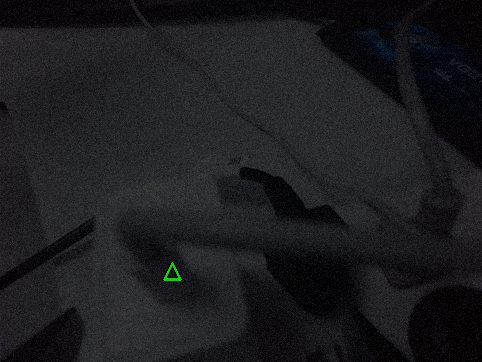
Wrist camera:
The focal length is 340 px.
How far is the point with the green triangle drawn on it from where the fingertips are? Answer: 3.2 centimeters, roughly.
